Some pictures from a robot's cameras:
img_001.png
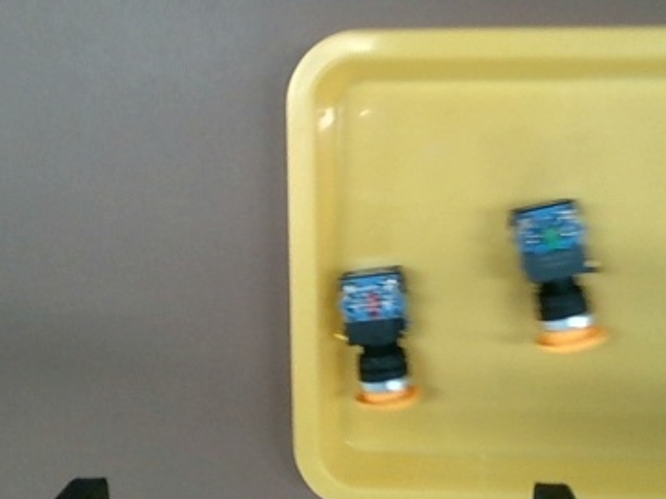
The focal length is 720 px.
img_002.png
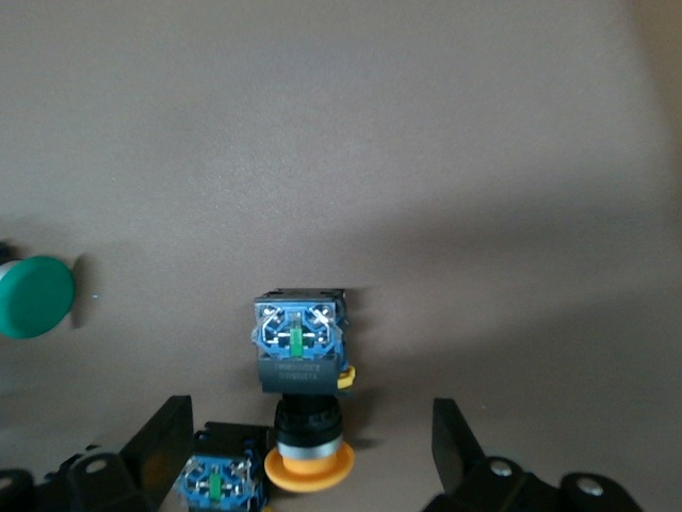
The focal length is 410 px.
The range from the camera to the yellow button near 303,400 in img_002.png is 165 mm.
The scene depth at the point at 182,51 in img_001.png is 409 mm.
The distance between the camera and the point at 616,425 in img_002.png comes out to 176 mm.
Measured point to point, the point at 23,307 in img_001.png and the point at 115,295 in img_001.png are 59 mm apart.
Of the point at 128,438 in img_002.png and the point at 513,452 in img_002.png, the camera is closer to the point at 513,452 in img_002.png.
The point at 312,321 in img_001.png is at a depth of 398 mm.
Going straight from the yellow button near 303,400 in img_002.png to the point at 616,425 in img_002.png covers 135 mm.
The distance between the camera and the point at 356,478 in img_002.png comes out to 198 mm.
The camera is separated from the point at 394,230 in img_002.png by 181 mm.
